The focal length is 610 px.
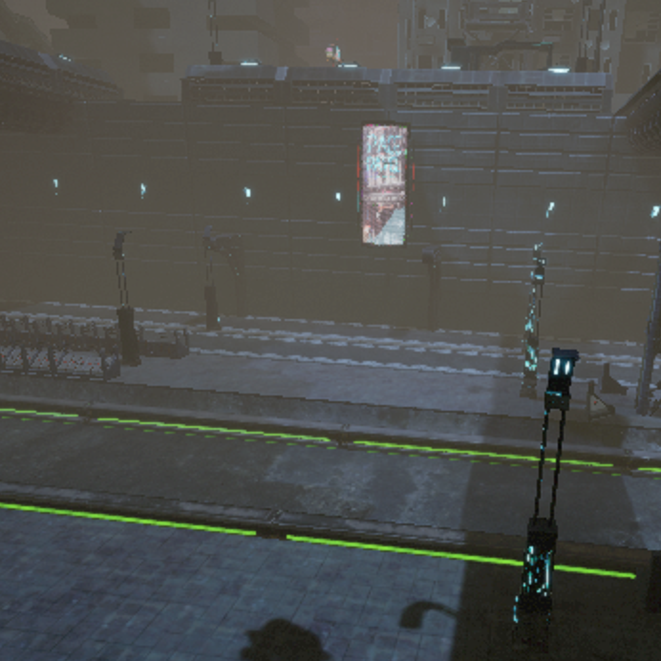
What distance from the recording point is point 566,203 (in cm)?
3349

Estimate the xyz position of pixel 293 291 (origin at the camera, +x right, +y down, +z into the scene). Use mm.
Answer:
(-2009, -2221, 39675)

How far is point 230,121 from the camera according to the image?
38320 millimetres

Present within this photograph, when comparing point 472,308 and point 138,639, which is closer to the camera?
point 138,639

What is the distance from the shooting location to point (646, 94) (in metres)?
25.8

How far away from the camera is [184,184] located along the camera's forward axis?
40.2 m

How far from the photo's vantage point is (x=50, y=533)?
1487 centimetres

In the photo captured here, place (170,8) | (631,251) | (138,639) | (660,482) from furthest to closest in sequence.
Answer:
(170,8) → (631,251) → (660,482) → (138,639)

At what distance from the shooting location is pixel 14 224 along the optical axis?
44.1 m

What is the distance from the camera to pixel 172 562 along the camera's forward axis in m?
13.4

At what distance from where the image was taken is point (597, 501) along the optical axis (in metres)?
17.3

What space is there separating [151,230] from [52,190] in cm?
676

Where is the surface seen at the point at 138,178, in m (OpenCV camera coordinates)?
(-11.02, -8.75, 40.99)

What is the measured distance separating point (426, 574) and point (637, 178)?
27.8m

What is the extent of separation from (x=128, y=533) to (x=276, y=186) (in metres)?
27.1

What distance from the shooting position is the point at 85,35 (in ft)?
182

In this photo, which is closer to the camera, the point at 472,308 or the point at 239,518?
the point at 239,518

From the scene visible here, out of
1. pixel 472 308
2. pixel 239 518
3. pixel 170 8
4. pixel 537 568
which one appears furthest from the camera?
pixel 170 8

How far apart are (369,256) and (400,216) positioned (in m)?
2.94

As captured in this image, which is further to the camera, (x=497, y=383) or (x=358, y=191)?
(x=358, y=191)

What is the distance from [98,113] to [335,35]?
46.0 metres

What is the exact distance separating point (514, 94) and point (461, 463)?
2230 centimetres

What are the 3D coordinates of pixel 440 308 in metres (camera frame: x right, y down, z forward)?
(6.78, -1.24, 36.82)
